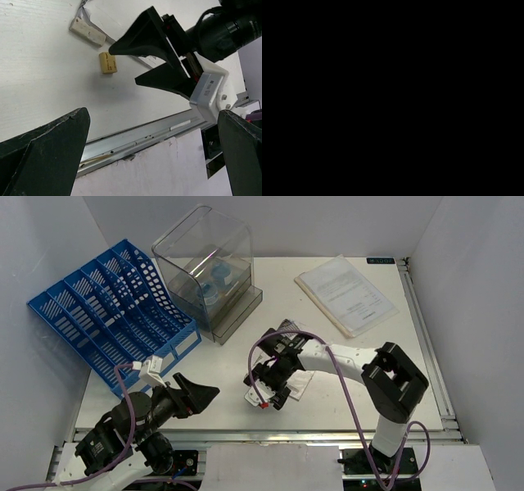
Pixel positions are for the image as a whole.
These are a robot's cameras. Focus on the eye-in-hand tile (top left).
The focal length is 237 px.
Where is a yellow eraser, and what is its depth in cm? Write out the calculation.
Location: (108, 63)
Endpoints: (106, 52), (109, 73)
Apparent size = sqrt((109 - 106)**2 + (73 - 52)**2) = 21 px
Physical size ~ 3.4 cm
Distance = focal length * physical size / apparent size = 237 * 3.4 / 21 = 38.4 cm
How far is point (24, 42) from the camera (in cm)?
29.1
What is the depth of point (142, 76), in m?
0.376
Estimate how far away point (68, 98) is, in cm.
32.3
